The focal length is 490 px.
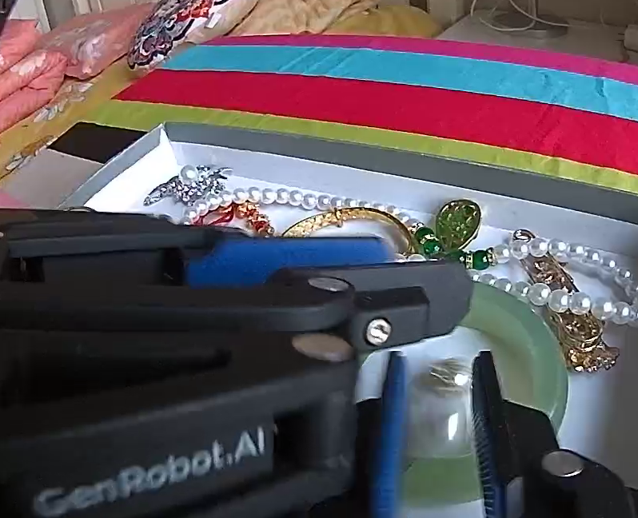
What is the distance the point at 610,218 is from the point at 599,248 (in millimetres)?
14

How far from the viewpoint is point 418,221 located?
8.24 inches

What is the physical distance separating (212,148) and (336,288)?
0.215 meters

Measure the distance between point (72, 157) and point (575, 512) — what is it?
0.422 m

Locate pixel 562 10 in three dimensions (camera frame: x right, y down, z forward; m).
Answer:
(0.479, -0.523, 0.837)

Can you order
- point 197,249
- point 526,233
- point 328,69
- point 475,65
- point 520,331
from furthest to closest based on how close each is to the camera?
1. point 328,69
2. point 475,65
3. point 526,233
4. point 520,331
5. point 197,249

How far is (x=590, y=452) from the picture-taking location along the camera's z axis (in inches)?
4.85

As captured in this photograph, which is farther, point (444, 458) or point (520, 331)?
point (520, 331)

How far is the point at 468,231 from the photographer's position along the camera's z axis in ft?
0.645

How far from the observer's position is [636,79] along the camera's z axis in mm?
299

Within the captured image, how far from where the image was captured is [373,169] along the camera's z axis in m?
0.225

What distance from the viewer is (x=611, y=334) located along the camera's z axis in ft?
0.475

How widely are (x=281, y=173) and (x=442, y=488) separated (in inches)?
7.17

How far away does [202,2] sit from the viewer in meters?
0.793

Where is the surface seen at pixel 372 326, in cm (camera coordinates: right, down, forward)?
(1.0, 1.3, 9.1)

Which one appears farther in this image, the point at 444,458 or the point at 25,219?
the point at 444,458

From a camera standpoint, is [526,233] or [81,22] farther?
[81,22]

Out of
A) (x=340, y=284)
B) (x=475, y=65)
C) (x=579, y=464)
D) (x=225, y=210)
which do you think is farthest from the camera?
(x=475, y=65)

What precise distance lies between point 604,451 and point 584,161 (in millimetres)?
171

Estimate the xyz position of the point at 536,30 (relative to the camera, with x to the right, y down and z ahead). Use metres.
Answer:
(0.384, -0.428, 0.776)

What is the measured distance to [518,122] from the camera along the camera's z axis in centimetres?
27.5

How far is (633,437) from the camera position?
0.119 metres
